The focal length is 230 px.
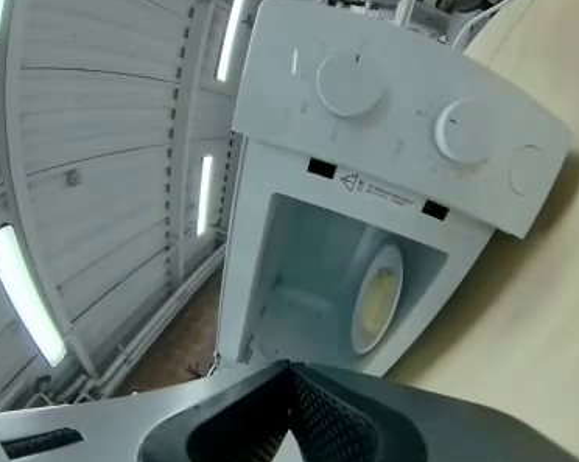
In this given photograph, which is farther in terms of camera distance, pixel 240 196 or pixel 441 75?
pixel 240 196

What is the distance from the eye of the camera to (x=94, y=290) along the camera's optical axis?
194.3 cm

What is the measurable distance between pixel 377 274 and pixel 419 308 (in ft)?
0.36

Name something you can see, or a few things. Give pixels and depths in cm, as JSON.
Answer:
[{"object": "plate", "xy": [378, 299], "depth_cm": 29.8}]

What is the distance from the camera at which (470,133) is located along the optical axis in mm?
125

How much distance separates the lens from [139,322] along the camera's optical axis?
2.65 meters

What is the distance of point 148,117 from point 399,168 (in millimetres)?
2794

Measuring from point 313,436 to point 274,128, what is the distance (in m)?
0.18

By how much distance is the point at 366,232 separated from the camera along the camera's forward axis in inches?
18.53

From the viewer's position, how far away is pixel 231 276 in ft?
0.85

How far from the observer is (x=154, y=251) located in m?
2.87

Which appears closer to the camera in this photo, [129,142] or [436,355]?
[436,355]

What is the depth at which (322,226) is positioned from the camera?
1.597 feet

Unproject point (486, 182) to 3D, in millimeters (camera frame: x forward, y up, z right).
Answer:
(142, 37, 144)

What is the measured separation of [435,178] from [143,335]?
10.604ft

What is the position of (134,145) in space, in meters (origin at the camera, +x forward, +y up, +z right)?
(2.103, 0.891, -1.584)

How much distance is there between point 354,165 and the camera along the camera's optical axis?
15.9 centimetres

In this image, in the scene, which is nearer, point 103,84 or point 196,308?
point 103,84
